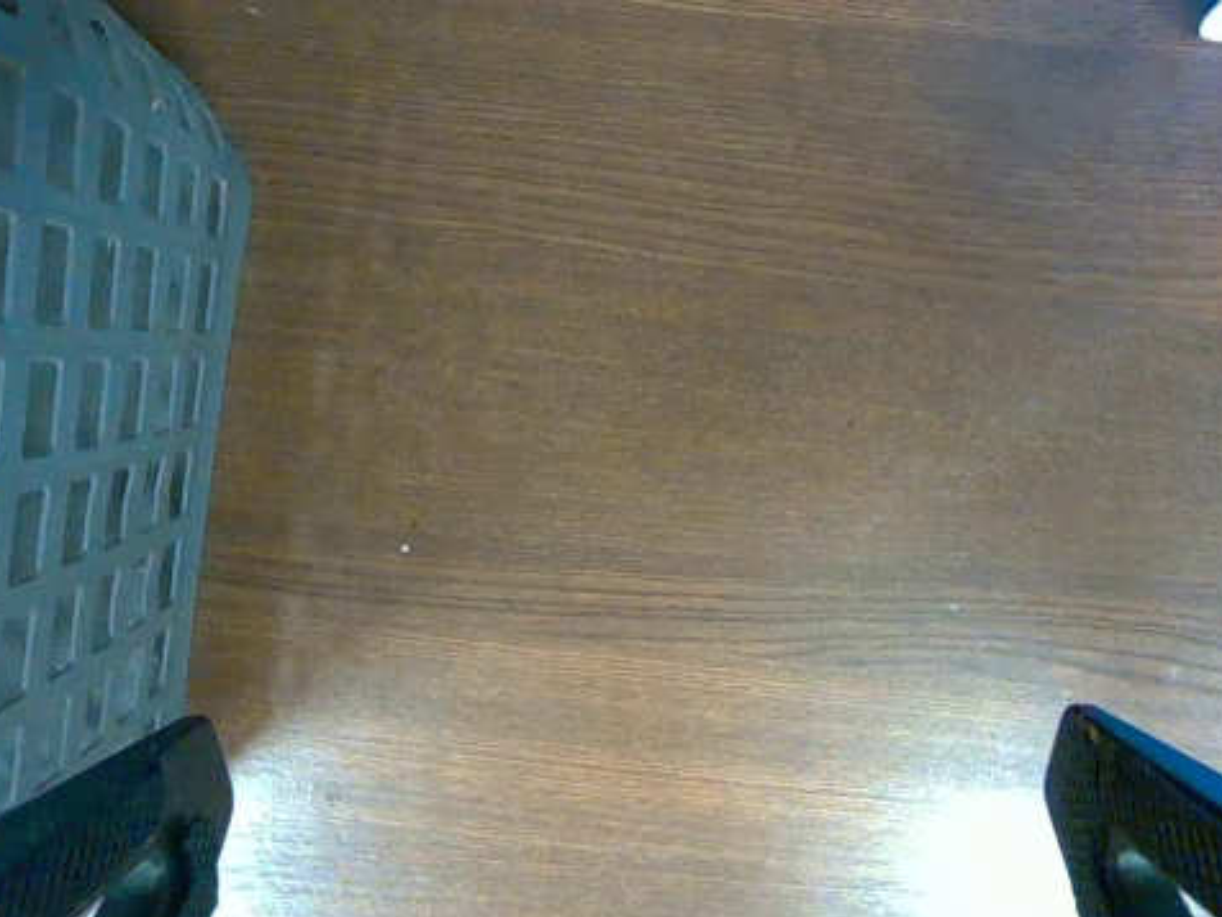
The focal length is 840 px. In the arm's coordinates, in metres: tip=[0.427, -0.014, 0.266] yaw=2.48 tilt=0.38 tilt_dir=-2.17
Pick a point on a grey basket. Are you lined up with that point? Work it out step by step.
Grey basket: pixel (34, 178)
Where the gripper would land: (658, 492)
Error right in the picture ~ -0.161 m
Error up in the picture ~ 0.096 m
Picture right, in the arm's axes = (cos(yaw), sin(yaw)) = (cos(2.48), sin(2.48)) = (-0.789, 0.614)
Picture up, in the arm's axes = (-sin(yaw), cos(yaw)) = (-0.614, -0.789)
Move = error right * picture right + error up * picture up = -0.161 * (-0.789, 0.614) + 0.096 * (-0.614, -0.789) = (0.068, -0.175) m
New position = tip + move = (0.427, -0.014) + (0.068, -0.175) = (0.495, -0.189) m
Length of the move = sqrt(0.068**2 + (-0.175)**2) = 0.188 m
Lined up (within 0.02 m)? 0.188 >= 0.02, so no
